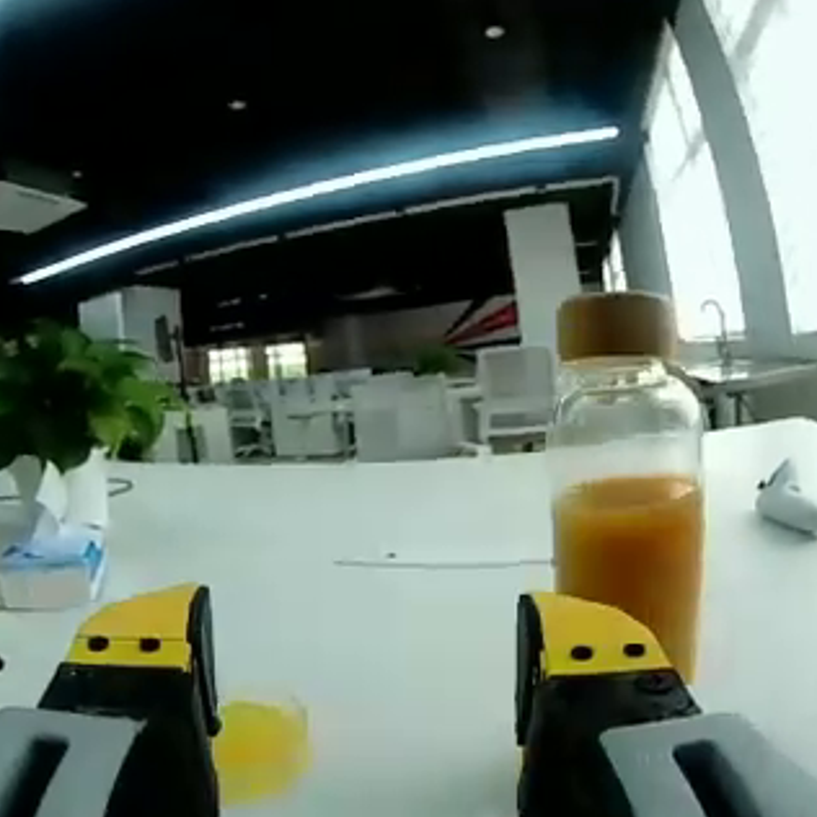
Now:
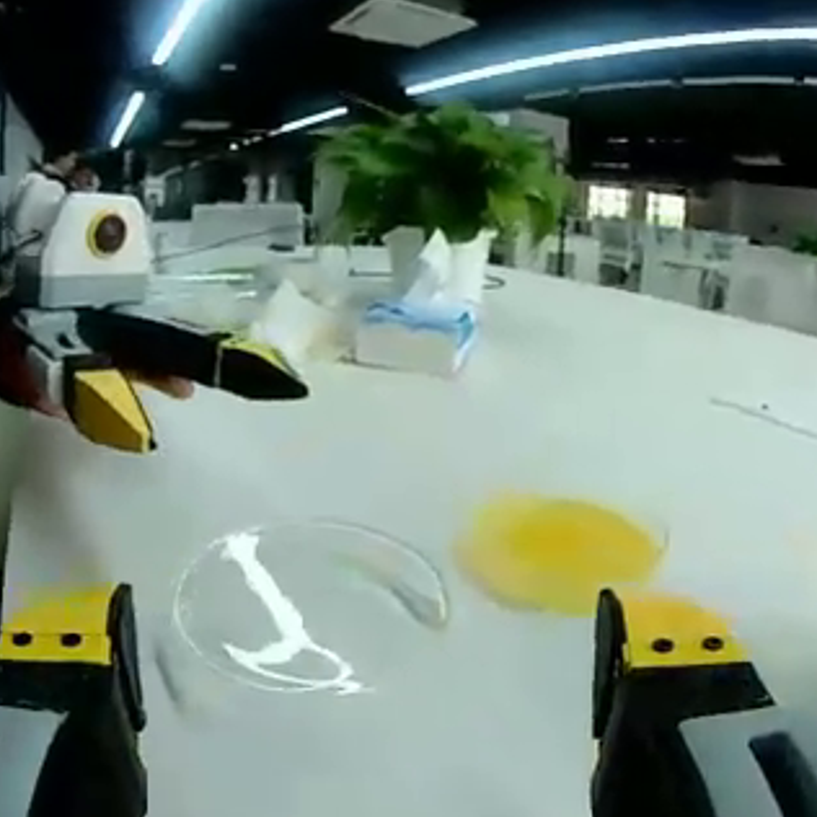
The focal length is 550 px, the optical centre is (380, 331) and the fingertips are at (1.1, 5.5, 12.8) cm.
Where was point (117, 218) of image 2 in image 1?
out of view
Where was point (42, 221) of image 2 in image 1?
out of view
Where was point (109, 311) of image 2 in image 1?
out of view
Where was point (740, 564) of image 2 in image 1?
[382, 716]
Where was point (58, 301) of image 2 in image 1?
out of view
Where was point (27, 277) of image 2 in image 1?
out of view
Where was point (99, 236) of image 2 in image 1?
out of view
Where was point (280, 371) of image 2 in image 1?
out of view
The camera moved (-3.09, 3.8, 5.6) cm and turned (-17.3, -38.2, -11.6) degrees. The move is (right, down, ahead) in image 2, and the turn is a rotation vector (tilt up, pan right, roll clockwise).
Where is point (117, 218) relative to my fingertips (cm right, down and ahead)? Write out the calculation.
In image 1: out of view, so can't triangulate
Depth by eye ≈ 27.8 cm
Right of the camera ≈ -14.7 cm
Down from the camera ≈ -6.4 cm
From the fingertips = (right, down, depth) - fingertips = (-14.7, -6.4, 27.8) - (1.1, 5.5, 12.8) = (-15.8, -11.9, 15.0) cm
Between the fingers? no
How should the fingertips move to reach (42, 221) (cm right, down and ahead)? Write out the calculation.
In image 1: out of view, so can't triangulate
Depth by eye ≈ 25.8 cm
Right of the camera ≈ -18.7 cm
Down from the camera ≈ -6.2 cm
From the fingertips = (right, down, depth) - fingertips = (-18.7, -6.2, 25.8) - (1.1, 5.5, 12.8) = (-19.8, -11.7, 13.0) cm
Between the fingers? no
